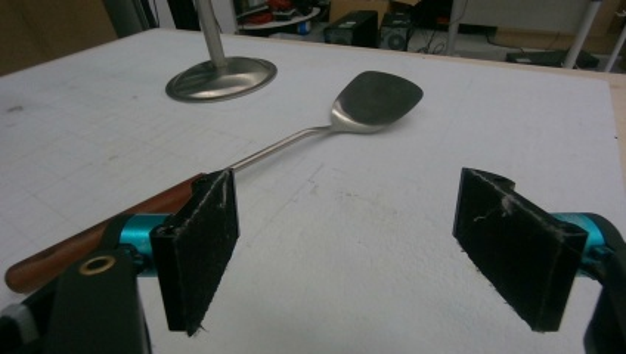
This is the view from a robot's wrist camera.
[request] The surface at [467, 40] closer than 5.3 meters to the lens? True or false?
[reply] True
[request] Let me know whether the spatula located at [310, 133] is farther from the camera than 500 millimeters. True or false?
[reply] False
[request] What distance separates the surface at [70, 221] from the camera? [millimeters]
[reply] 235 millimeters
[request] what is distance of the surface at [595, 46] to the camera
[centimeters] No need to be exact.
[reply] 180 centimeters
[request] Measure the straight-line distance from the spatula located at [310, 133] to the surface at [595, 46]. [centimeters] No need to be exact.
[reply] 230 centimeters
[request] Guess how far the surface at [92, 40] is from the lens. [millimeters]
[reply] 1755 millimeters
